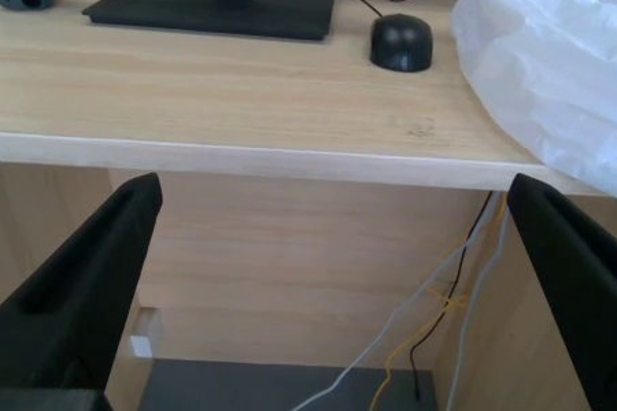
> I'd like to know the width of the black mouse at pixel (x=402, y=39). In mm, please. Format: JSON
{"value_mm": 50}
